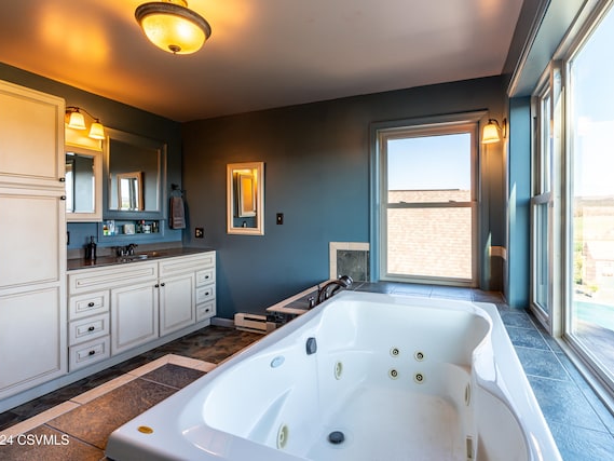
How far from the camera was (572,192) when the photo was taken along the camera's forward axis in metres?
1.47

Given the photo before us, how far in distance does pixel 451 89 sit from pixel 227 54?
1.77 meters

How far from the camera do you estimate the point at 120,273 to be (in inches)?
108

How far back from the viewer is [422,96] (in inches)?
108

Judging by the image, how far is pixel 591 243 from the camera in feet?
4.17

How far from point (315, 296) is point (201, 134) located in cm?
236

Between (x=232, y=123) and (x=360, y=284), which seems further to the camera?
(x=232, y=123)

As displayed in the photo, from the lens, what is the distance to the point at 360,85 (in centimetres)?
275

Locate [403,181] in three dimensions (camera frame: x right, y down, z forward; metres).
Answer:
(0.87, -0.44, 2.91)

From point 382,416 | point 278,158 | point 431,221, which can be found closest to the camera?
point 382,416

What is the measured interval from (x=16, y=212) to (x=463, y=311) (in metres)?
2.76

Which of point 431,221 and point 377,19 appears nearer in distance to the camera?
point 377,19

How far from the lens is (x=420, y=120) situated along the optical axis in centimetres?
273

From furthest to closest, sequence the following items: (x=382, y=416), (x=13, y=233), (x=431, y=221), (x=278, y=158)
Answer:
(x=278, y=158) → (x=431, y=221) → (x=13, y=233) → (x=382, y=416)

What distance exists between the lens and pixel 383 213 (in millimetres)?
2967

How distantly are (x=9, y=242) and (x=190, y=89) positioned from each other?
5.67 ft

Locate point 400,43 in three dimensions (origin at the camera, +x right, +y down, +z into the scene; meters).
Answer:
(0.61, -1.20, 2.09)

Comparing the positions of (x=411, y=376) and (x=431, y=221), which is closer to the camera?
(x=411, y=376)

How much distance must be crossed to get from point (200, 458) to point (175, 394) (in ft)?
1.07

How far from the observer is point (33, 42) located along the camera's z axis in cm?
215

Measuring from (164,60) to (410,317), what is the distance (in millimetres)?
2411

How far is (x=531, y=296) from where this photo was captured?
204 centimetres

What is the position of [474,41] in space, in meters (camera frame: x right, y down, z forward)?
(1.06, -1.19, 2.03)
